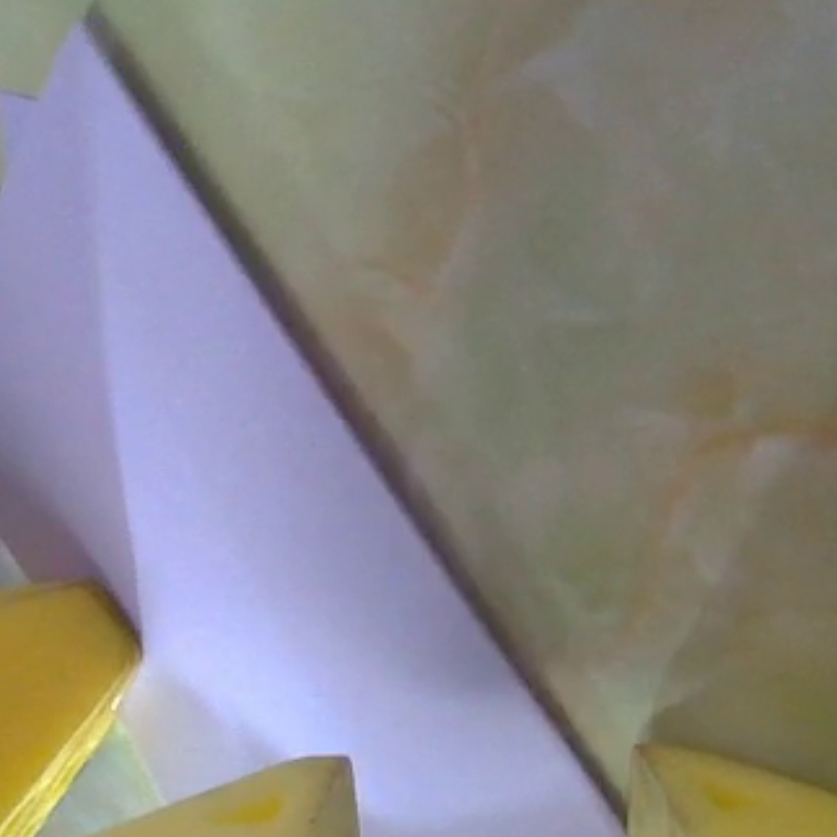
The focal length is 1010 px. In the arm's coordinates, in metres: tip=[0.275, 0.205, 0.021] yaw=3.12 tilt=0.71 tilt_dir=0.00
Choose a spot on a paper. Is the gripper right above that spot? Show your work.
Paper: pixel (141, 426)
Going straight down, the gripper lands at: (554, 738)
Error right in the image ≈ -0.062 m
Error up in the image ≈ 0.016 m
Image right, in the arm's axes = (cos(yaw), sin(yaw)) = (cos(3.12), sin(3.12)) = (-1.000, 0.022)
Image up, in the arm's axes = (-sin(yaw), cos(yaw)) = (-0.022, -1.000)
Move = error right × image right + error up × image up = -0.062 × (-1.000, 0.022) + 0.016 × (-0.022, -1.000) = (0.062, -0.017) m
New position = tip + move = (0.275, 0.205) + (0.062, -0.017) = (0.337, 0.188) m
Distance to move = √(0.062² + (-0.017)²) = 0.064 m
Lined up (within 0.02 m)? 0.064 ≥ 0.02, so no
